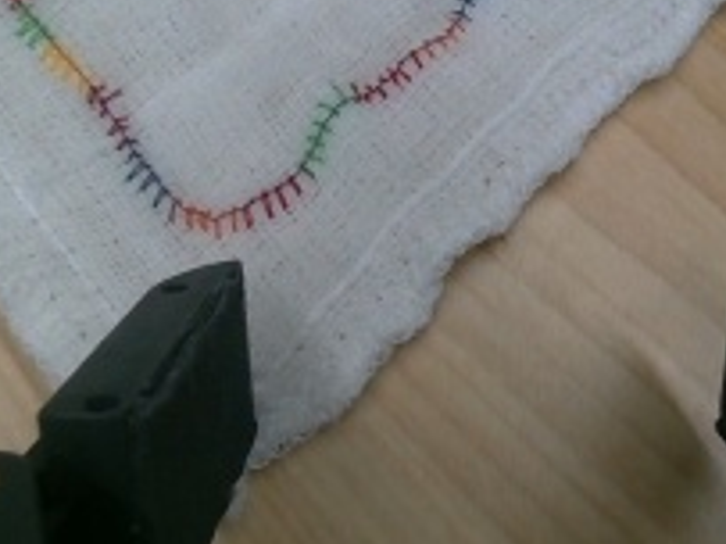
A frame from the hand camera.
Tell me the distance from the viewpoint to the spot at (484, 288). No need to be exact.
I'd say 116 millimetres.
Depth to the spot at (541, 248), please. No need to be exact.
Looks like 118 millimetres.
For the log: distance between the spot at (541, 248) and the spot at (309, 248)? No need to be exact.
That's roughly 35 millimetres.
